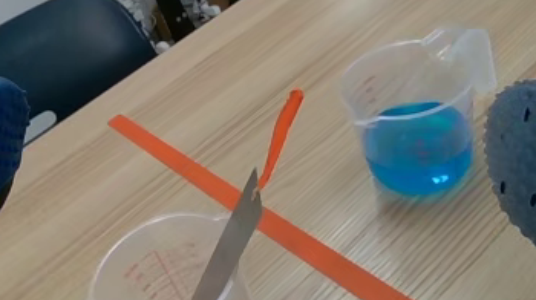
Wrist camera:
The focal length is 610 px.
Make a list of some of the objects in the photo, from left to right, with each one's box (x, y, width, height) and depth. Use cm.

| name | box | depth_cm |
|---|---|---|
| clear plastic measuring cup | [342, 28, 154, 168] | 48.0 |
| blue liquid | [364, 103, 109, 93] | 41.2 |

